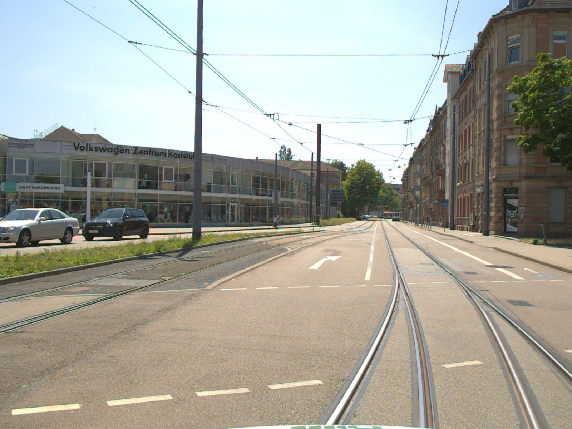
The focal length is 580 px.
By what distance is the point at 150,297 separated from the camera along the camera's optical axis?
10.2m

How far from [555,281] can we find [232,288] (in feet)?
29.3

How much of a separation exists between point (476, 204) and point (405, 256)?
103 feet

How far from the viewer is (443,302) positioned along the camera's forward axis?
34.2 ft

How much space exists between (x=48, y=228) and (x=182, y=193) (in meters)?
33.8

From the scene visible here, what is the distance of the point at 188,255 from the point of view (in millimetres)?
20120

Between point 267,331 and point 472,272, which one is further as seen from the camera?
point 472,272

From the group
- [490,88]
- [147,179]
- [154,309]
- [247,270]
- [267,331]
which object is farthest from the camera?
[147,179]

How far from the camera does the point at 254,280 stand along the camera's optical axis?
13.0 metres

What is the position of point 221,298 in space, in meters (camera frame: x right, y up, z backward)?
(-1.14, -1.42, -10.29)

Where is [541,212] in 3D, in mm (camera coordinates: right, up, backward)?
(18026, 165, -40223)

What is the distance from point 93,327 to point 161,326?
855 millimetres

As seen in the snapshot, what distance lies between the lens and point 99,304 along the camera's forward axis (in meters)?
9.53

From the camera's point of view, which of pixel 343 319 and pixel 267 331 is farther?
pixel 343 319

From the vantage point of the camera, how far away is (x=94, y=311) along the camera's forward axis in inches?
348

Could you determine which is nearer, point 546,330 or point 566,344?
point 566,344

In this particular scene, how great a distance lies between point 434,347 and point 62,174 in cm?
5061

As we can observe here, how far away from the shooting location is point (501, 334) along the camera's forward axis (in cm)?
767

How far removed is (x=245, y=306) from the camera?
31.1 ft

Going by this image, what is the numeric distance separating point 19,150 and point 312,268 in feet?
141

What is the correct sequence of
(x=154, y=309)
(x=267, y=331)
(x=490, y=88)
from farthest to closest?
(x=490, y=88)
(x=154, y=309)
(x=267, y=331)

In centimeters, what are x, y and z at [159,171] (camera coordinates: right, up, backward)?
(-1220, 398, -5635)

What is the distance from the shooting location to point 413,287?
12635 millimetres
